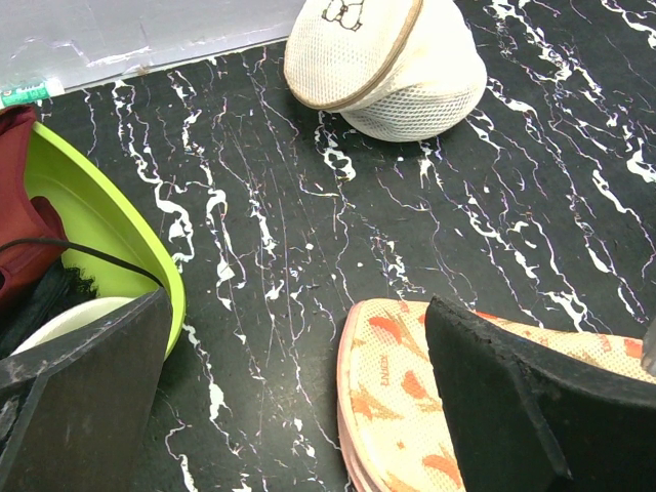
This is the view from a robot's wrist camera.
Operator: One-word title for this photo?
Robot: Gripper
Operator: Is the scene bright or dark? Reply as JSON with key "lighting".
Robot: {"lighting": "bright"}
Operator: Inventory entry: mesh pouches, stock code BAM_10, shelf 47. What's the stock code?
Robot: The stock code is BAM_10.
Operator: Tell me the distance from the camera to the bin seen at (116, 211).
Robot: 0.335 meters
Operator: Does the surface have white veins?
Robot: Yes, white marble-like veins.
